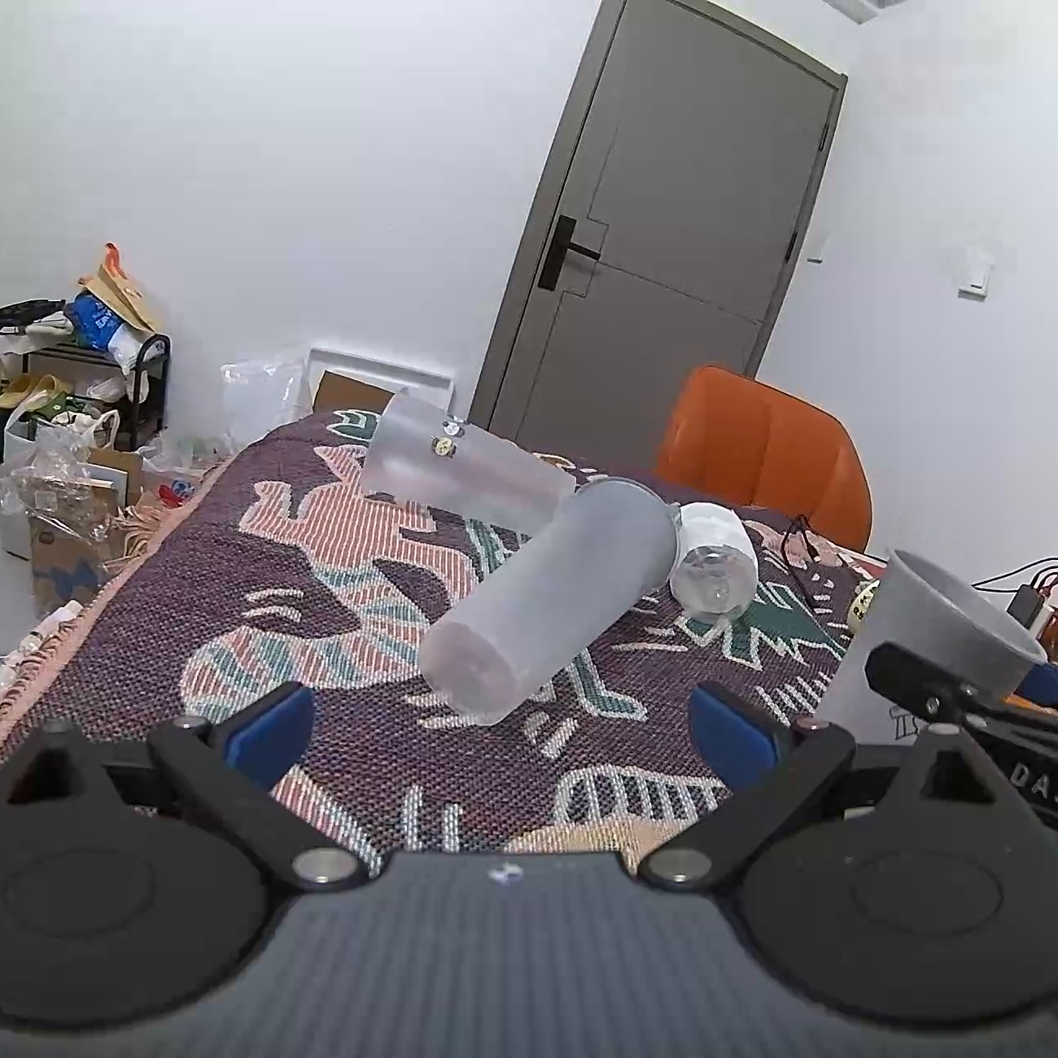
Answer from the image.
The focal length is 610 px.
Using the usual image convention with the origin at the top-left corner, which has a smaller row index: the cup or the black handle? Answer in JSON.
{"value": "the black handle"}
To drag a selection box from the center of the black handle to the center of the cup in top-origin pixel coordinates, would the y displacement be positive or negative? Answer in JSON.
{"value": "positive"}
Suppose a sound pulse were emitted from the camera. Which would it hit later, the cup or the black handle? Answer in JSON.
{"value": "the black handle"}
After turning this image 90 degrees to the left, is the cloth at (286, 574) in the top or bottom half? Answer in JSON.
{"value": "bottom"}
